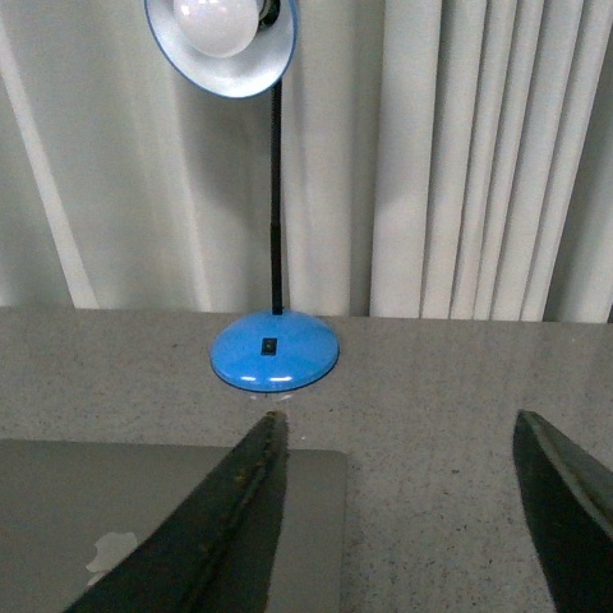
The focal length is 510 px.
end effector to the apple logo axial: 15 centimetres
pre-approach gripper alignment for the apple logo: left 17 centimetres, then down 25 centimetres
